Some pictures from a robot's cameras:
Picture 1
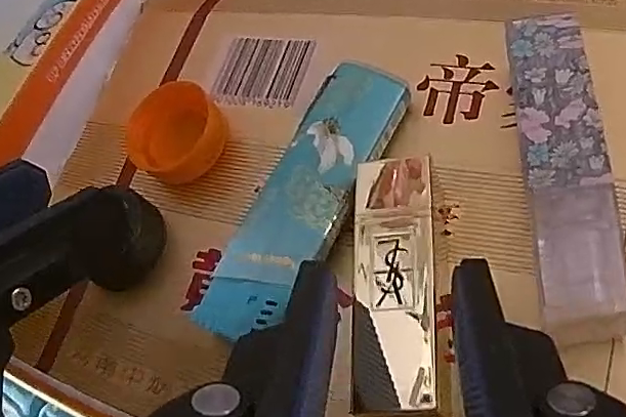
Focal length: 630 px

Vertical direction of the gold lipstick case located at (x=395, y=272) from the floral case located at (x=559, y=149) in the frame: down
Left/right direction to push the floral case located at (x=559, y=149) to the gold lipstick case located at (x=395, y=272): left.
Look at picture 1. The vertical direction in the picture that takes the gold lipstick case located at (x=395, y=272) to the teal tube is up.
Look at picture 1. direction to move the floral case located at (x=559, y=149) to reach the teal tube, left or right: left
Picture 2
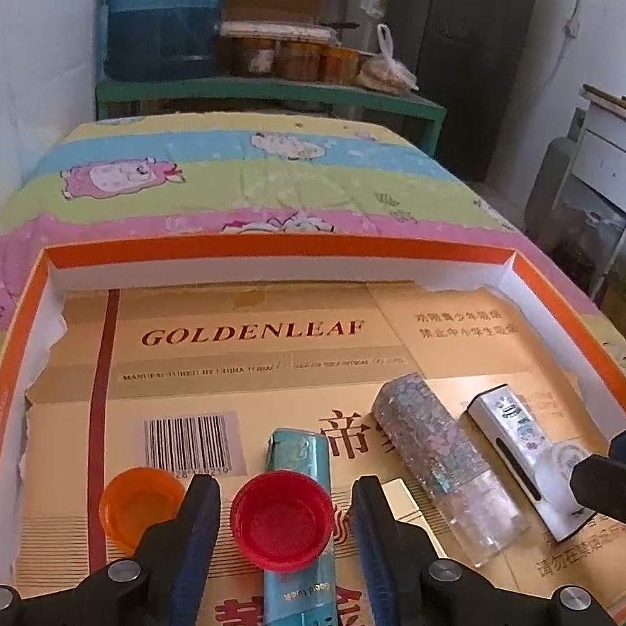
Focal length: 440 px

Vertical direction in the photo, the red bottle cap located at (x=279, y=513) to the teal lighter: down.
